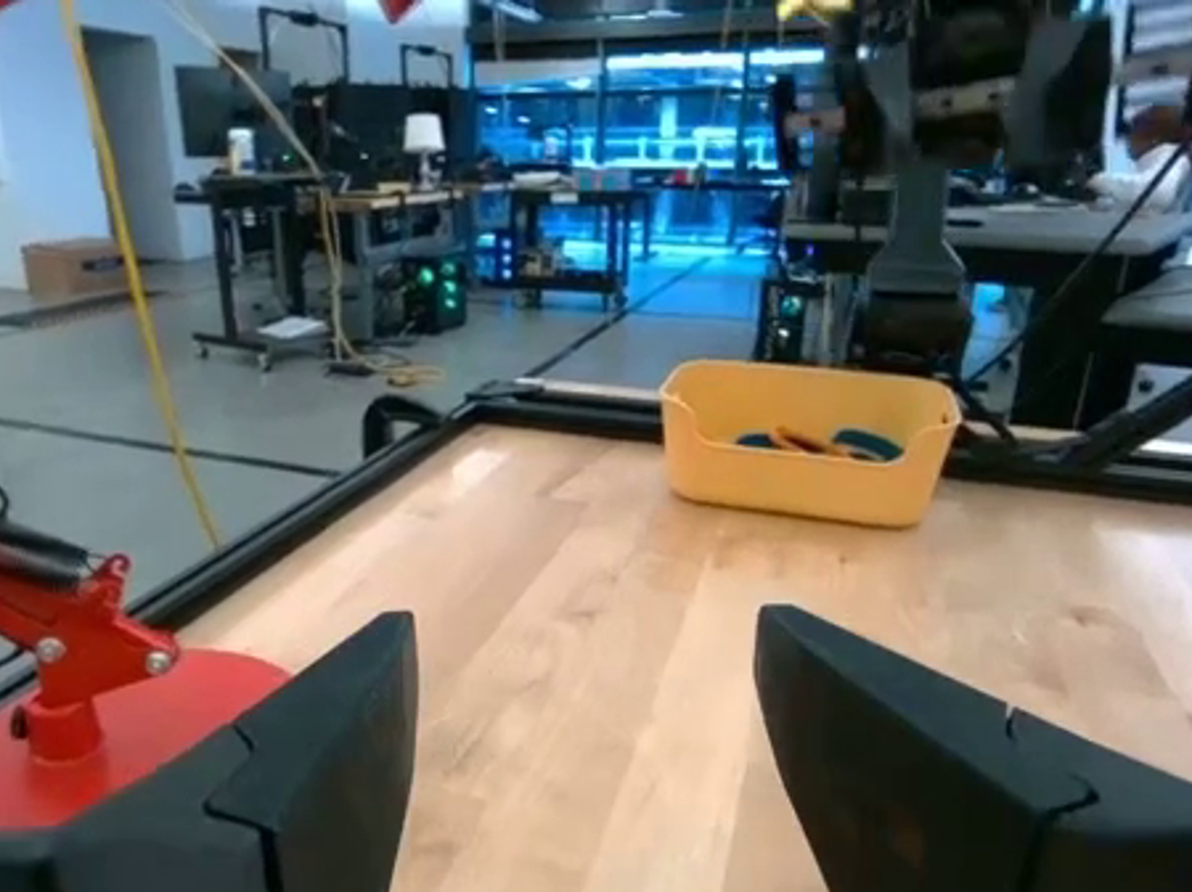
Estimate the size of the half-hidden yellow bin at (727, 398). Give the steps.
Actual size ≈ 18.6 cm
Opposite edges: (662, 427), (944, 457)
Size in pixels = √((944 − 662)² + (457 − 427)²) = 284 px
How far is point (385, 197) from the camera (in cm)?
441.3
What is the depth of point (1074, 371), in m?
1.145
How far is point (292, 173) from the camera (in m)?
4.303
